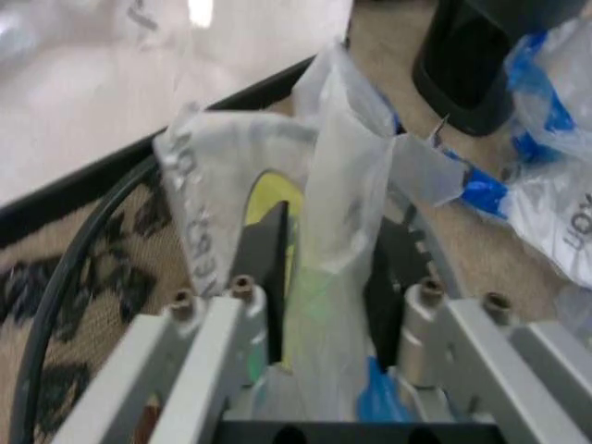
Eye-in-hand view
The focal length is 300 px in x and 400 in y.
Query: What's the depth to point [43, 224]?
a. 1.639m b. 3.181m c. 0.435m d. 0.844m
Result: c
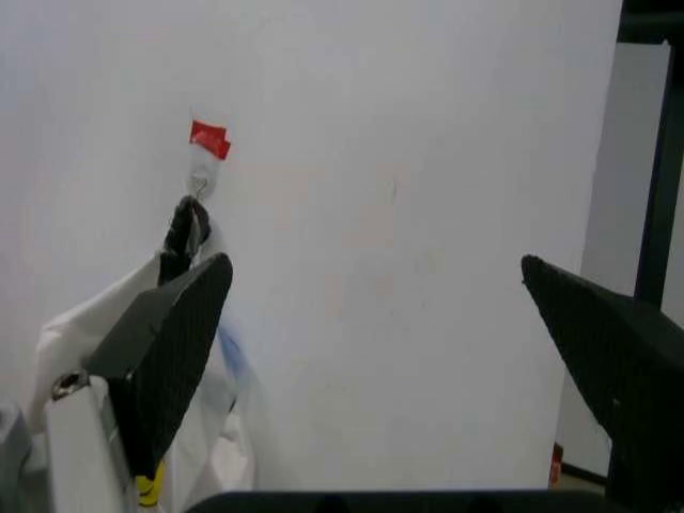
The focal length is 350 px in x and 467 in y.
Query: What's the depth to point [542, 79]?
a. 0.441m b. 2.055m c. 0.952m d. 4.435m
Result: a
